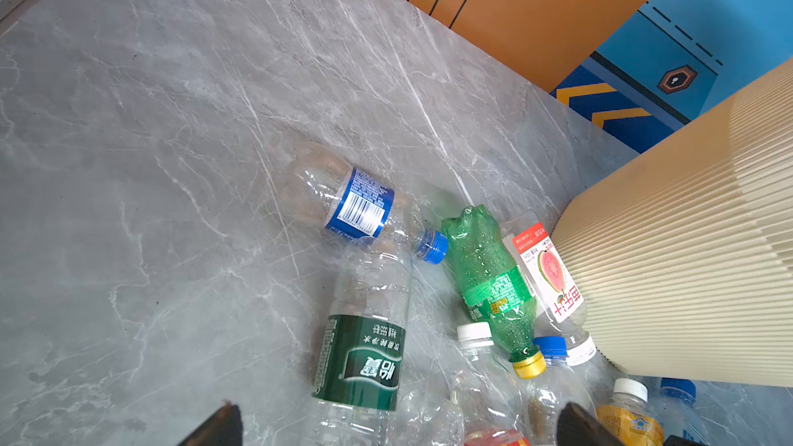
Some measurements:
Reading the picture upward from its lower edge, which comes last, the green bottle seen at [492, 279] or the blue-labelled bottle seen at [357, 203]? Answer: the blue-labelled bottle
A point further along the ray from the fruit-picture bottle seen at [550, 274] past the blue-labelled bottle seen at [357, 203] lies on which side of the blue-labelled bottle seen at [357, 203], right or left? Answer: left
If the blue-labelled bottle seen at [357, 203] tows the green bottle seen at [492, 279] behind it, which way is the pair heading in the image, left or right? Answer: left
